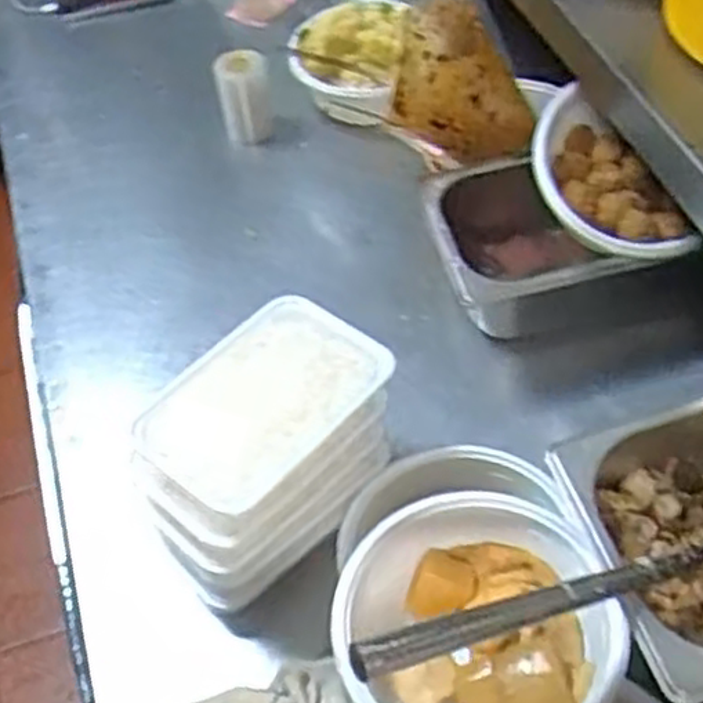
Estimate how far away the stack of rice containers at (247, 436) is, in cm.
66.8
